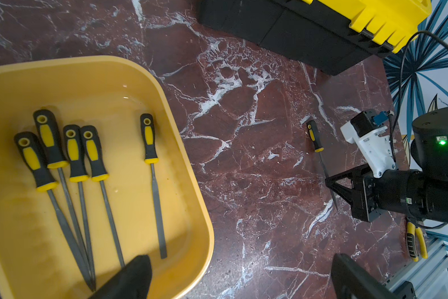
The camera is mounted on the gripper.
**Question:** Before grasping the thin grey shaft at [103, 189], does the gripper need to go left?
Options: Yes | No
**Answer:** Yes

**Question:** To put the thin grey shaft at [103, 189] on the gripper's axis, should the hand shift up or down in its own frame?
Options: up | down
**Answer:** down

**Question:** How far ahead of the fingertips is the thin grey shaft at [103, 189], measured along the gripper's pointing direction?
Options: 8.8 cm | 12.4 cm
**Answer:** 12.4 cm

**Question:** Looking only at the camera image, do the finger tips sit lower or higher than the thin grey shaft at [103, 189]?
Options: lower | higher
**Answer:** lower

